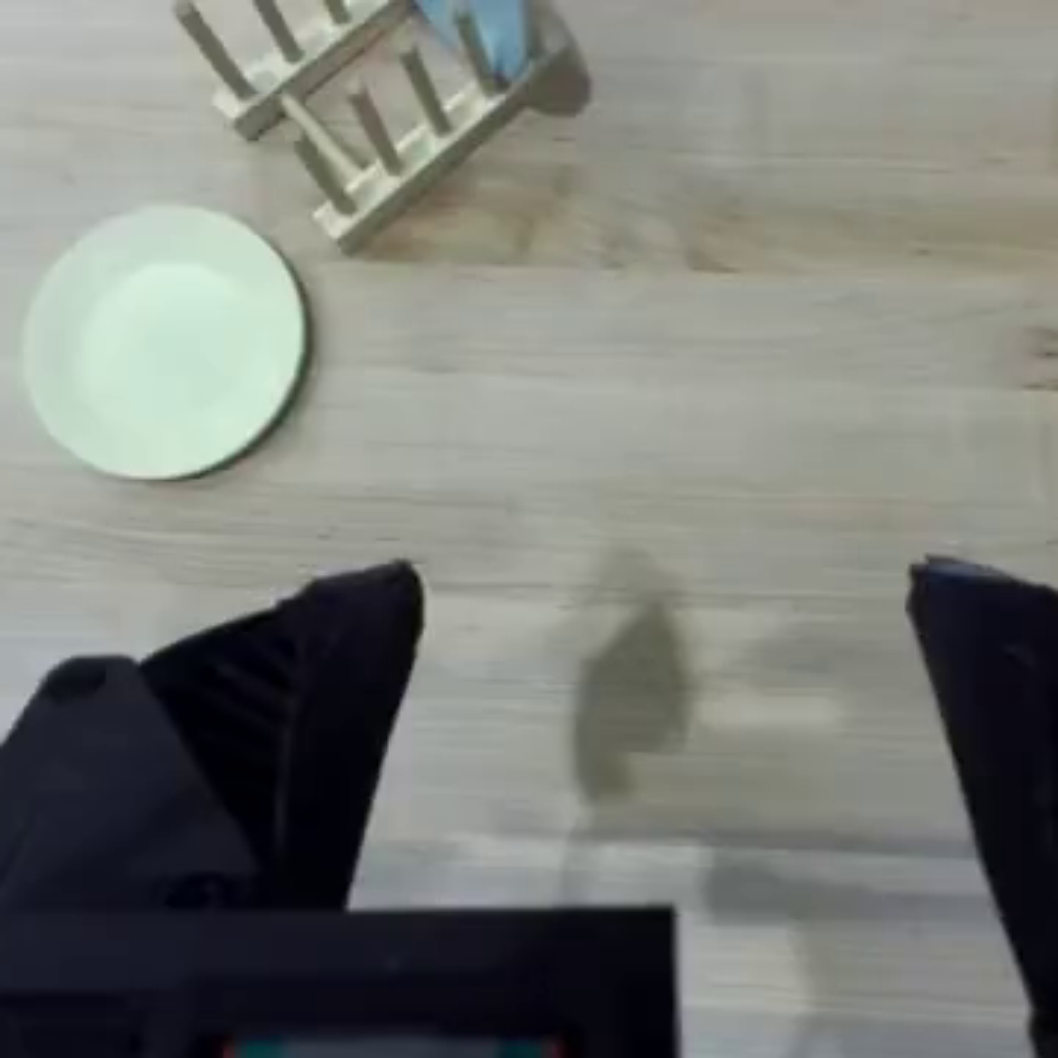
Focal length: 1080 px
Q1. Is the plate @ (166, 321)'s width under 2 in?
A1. No

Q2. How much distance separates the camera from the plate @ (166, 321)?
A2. Roughly 17.3 in from the viewpoint.

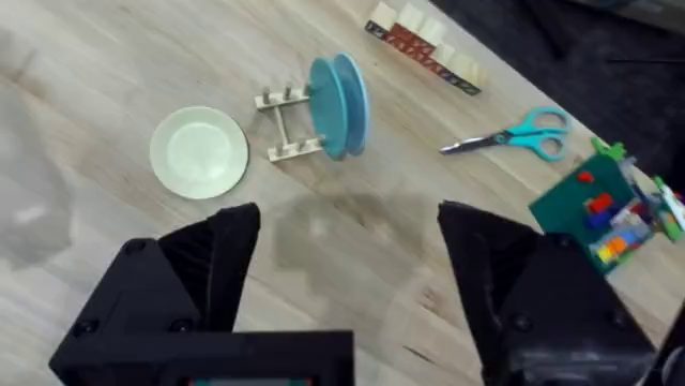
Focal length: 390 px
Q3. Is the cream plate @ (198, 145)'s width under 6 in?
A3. Yes

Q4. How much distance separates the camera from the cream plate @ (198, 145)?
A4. Roughly 19.2 in from the viewpoint.

